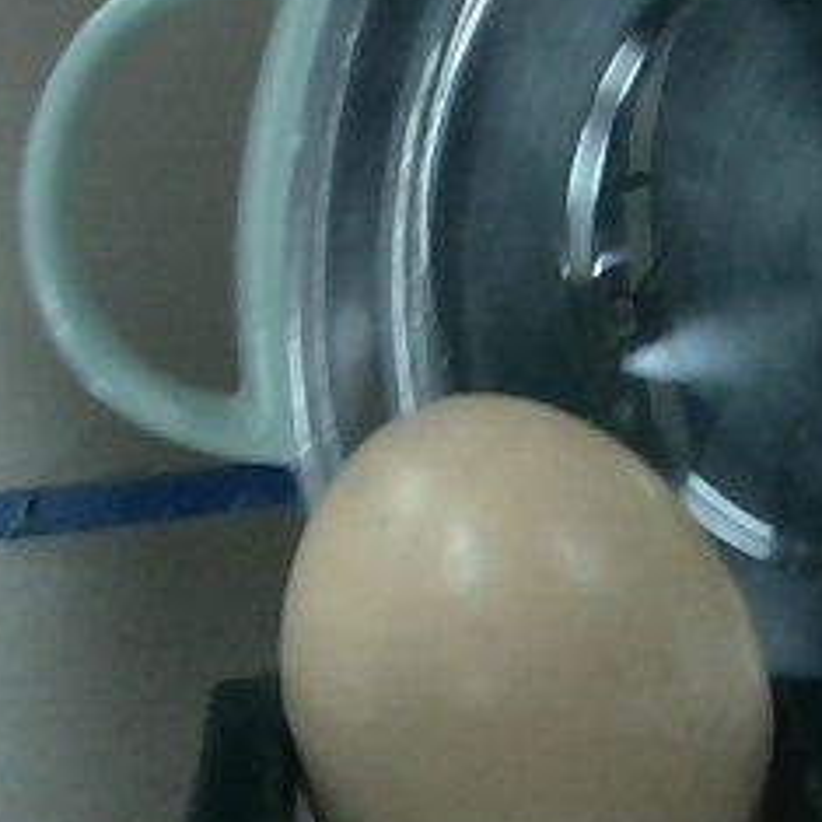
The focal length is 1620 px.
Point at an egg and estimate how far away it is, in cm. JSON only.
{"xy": [526, 704], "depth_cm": 13.8}
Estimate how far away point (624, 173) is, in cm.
29.3
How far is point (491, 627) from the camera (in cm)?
14.0
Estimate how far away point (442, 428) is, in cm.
15.7
